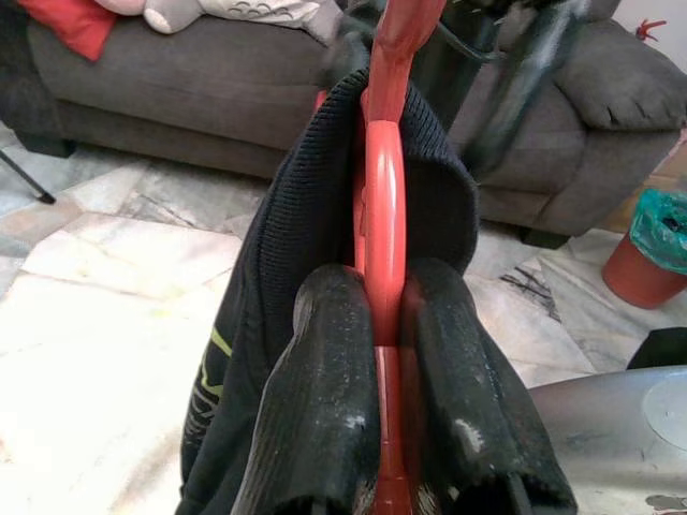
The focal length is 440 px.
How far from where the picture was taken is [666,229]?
118.7 centimetres

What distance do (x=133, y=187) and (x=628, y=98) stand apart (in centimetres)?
134.9

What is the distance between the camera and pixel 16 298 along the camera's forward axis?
3.091ft

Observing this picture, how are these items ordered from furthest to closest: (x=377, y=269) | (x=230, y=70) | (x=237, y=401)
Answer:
(x=230, y=70) > (x=237, y=401) > (x=377, y=269)

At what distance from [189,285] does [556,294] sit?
41.48 inches

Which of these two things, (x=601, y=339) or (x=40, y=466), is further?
(x=601, y=339)

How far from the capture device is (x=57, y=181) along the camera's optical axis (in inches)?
47.79

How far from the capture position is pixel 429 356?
0.064 metres

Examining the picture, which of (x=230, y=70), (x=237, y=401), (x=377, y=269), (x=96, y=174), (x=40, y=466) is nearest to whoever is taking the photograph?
(x=377, y=269)

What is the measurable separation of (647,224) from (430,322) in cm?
144.2

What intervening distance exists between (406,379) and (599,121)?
4.163 ft

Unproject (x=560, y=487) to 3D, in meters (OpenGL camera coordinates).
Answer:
(0.028, -0.030, -0.056)

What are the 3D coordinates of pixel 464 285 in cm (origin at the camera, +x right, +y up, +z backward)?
(2.2, -0.6, -8.1)

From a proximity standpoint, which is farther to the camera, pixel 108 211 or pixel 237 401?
pixel 108 211

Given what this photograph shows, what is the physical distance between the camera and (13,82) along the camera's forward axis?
1.101m

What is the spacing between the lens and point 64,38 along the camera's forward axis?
972 millimetres

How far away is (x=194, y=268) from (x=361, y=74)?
106.6 cm

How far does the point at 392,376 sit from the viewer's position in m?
0.077

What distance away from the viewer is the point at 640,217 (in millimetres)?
1267

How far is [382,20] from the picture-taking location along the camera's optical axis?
0.256 ft

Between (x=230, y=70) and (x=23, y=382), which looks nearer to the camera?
(x=23, y=382)

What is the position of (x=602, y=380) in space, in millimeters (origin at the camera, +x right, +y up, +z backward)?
(173, -85, -291)

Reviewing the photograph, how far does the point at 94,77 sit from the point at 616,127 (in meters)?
1.305
